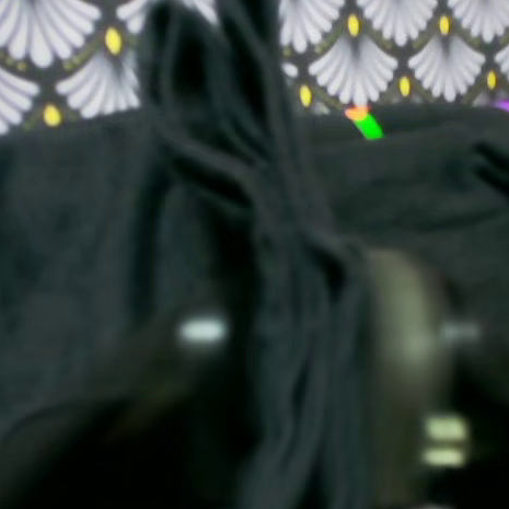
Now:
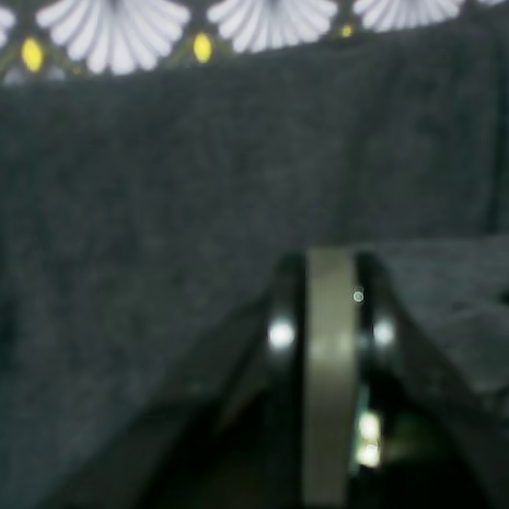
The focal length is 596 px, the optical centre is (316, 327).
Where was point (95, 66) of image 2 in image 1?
out of view
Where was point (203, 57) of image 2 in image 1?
[53, 123]
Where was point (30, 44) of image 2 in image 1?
out of view
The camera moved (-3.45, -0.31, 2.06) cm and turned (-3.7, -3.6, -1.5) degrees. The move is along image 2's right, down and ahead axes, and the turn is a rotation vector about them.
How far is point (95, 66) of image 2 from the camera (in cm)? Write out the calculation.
Same point in image 1: out of view, so can't triangulate
Estimated depth ≈ 13.7 cm
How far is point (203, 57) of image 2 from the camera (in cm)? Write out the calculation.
Same point in image 1: (53, 123)
Lens distortion: small
Without the rotation = (53, 123) rotated by (3.7, 3.6, 1.5) degrees = (97, 78)
Shift in x = 97 - 203 = -106 px
Pixels from centre = 97 - 316 = -219 px
Depth = (focal length * move right - pixels from centre * move ahead) / shift = (596 * (-3.45) - (-219) * 2.06) / (-106) = (-2056.2 - (-451.14)) / (-106) = -1605.06 / (-106) = 15.1 cm
